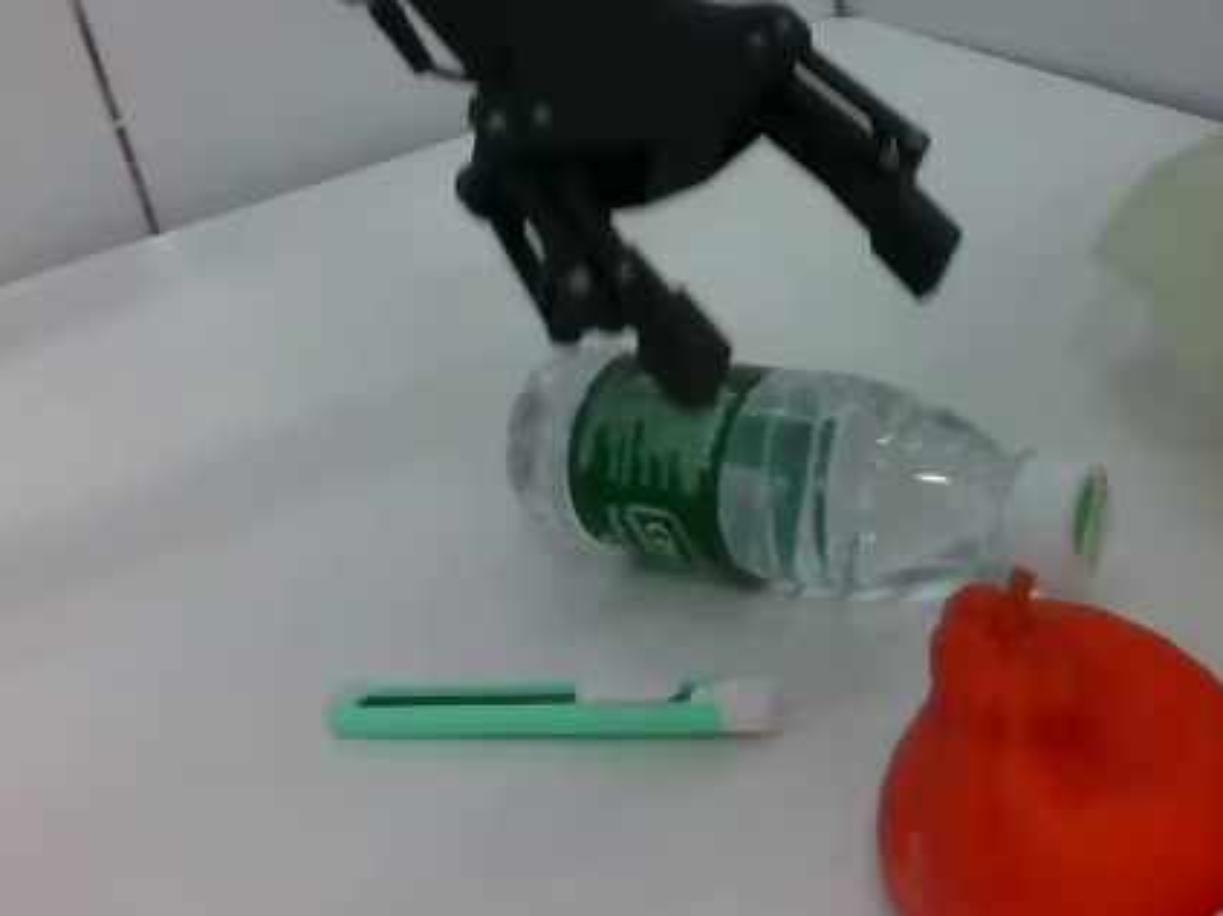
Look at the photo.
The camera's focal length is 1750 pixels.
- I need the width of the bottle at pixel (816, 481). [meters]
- Looks like 0.062 meters.
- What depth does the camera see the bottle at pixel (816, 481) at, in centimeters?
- 47.0 centimeters.
